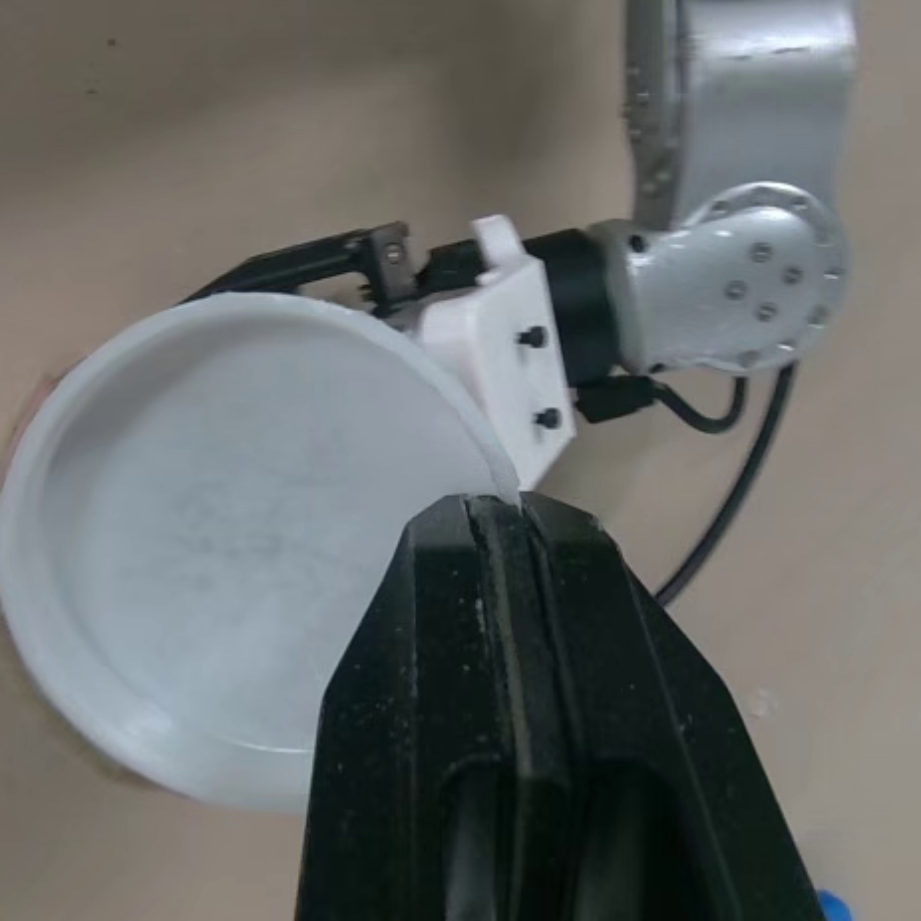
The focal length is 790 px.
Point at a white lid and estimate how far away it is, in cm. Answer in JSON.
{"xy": [217, 565], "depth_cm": 11.2}
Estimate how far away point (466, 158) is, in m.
0.27
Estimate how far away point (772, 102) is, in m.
0.20
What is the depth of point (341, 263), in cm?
20.1
